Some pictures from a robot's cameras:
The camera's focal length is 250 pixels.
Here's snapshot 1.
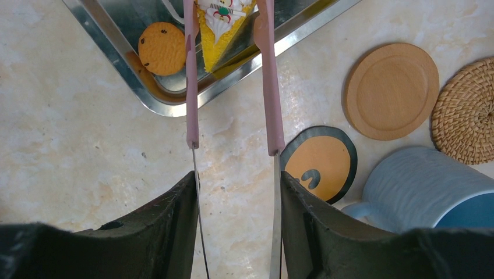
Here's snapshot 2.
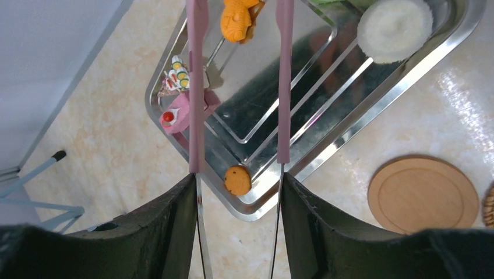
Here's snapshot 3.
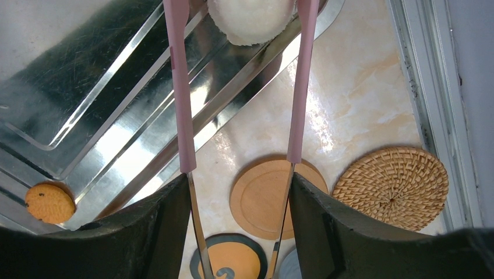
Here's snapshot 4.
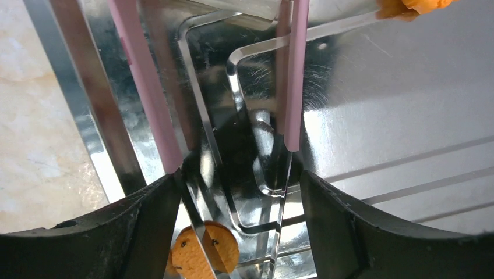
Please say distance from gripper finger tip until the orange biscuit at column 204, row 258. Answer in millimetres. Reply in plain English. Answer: Distance from the fingertips to the orange biscuit at column 204, row 258: 59 mm.
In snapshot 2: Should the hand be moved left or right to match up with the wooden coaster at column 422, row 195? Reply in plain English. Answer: The wooden coaster at column 422, row 195 lies to the gripper's right.
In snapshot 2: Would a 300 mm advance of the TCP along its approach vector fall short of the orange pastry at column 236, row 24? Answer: no
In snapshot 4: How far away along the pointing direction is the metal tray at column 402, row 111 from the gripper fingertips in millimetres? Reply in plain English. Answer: The remaining forward travel before the fingers are even with the metal tray at column 402, row 111 is 28 mm.
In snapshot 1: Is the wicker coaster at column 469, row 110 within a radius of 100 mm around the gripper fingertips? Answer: no
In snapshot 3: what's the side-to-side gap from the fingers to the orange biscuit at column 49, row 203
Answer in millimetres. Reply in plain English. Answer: To line the gripper up with the orange biscuit at column 49, row 203, it needs to move 174 mm left.
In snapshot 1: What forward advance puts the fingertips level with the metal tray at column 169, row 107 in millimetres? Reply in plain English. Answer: The fingertips would draw even with the metal tray at column 169, row 107 after a forward move of 85 mm.
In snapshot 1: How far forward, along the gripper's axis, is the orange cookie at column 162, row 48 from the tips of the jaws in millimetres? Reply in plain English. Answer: The forward offset of the orange cookie at column 162, row 48 from the gripper's fingertips along the gripper's axis is 115 mm.
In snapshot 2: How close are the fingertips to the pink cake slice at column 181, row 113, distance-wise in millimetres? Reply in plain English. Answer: The separation between the fingertips and the pink cake slice at column 181, row 113 measures 210 mm.
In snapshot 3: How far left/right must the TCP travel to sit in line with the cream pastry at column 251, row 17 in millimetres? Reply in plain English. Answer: The lateral offset of the cream pastry at column 251, row 17 from the gripper fingertips is 7 mm right.
